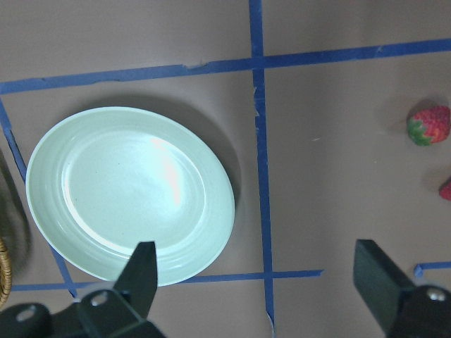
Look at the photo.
If the image centre were the origin and the x-axis pointed right, would the plate at (120,176)'s x value be positive or negative?
Answer:
negative
Would pulling the plate at (120,176) to the right bring it closer to the centre of the photo?
Answer:
yes
